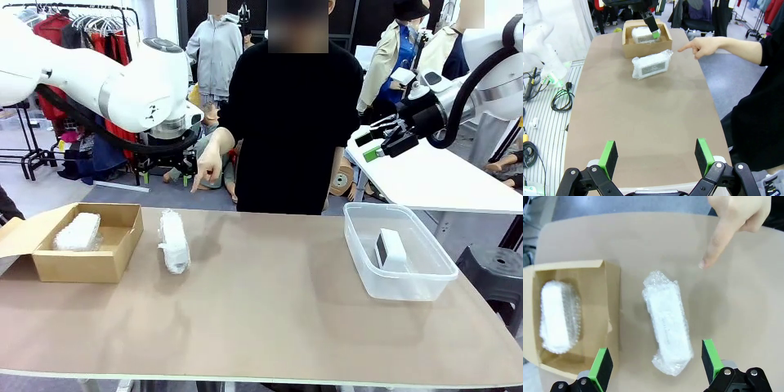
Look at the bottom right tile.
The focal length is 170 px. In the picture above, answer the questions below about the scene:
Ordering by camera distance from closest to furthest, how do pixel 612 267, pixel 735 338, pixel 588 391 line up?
1. pixel 588 391
2. pixel 612 267
3. pixel 735 338

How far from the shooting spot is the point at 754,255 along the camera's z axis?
32.6 cm

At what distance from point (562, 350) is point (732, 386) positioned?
0.34 meters

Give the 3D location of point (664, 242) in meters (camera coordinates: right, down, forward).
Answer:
(0.024, -0.111, 0.352)

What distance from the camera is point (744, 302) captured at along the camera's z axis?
0.33 m

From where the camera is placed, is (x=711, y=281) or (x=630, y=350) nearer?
(x=711, y=281)

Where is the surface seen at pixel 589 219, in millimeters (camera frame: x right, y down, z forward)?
(-160, -190, 374)

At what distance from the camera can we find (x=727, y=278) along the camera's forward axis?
33.7 centimetres

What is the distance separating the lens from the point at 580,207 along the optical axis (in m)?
1.34

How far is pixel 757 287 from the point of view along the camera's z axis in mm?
328

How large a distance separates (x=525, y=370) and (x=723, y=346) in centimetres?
182.7

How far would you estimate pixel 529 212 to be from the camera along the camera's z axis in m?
1.42

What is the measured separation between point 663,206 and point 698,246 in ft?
3.64

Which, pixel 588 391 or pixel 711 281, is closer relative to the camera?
pixel 588 391

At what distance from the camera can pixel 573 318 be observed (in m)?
0.35

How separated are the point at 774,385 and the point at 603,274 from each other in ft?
1.78

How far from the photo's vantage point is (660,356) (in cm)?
28.5

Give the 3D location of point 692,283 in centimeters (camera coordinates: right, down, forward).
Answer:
(8.2, -2.3, 34.7)

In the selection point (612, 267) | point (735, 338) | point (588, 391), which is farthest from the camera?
point (735, 338)

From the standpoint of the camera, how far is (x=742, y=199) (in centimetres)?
13.9

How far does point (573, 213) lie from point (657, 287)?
153.2 cm

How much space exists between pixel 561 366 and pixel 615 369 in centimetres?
13.1

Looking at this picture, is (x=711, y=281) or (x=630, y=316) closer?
(x=711, y=281)
